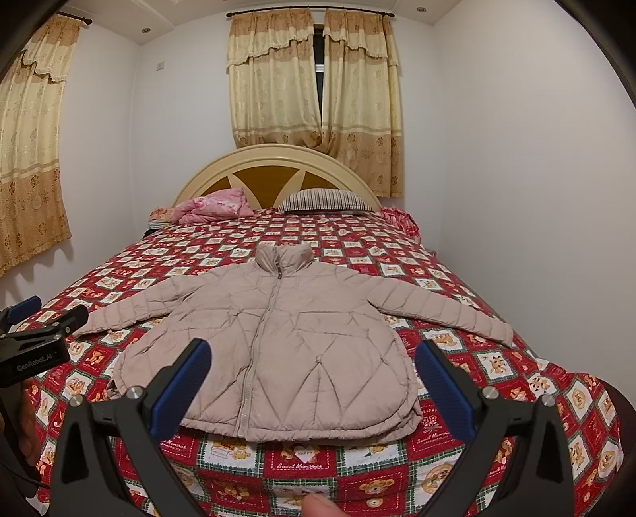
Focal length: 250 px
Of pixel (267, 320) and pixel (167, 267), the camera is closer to pixel (267, 320).
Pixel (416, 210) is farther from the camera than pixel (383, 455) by 174 cm.
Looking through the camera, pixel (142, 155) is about 179 cm away.
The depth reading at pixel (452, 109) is 141 cm.
